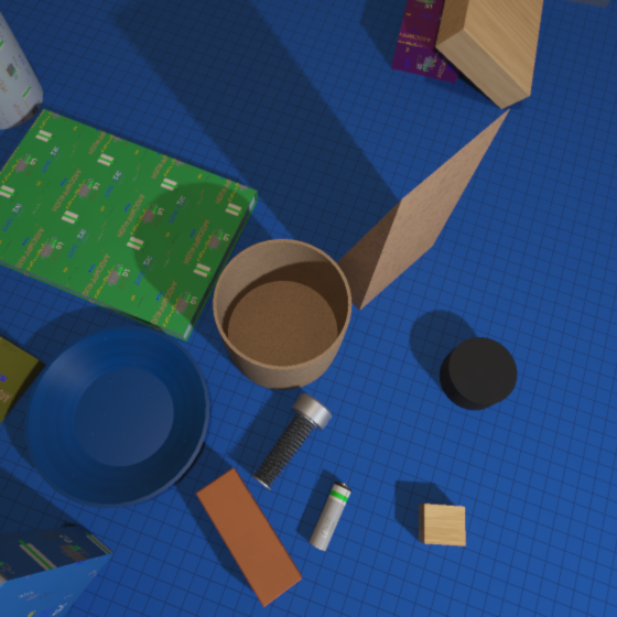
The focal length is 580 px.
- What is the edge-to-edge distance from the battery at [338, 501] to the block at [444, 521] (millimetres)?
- approx. 55 mm
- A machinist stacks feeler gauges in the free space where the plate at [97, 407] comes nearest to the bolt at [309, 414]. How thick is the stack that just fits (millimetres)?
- approx. 44 mm
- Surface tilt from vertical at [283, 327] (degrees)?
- approx. 90°
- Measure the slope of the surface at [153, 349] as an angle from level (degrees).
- approx. 35°
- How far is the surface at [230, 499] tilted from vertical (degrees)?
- approx. 90°
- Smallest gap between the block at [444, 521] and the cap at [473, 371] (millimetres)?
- approx. 79 mm
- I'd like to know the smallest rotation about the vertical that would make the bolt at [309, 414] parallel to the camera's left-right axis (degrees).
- approx. 54°
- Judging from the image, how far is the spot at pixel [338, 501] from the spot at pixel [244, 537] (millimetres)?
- approx. 77 mm
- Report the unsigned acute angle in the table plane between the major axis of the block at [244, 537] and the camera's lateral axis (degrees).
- approx. 56°
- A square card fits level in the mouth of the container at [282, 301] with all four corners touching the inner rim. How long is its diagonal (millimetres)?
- approx. 97 mm
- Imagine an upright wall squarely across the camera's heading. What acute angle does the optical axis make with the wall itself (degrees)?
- approx. 19°
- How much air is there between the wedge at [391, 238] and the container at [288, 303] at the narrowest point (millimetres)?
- approx. 14 mm
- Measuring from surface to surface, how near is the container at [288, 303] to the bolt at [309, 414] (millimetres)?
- approx. 8 mm
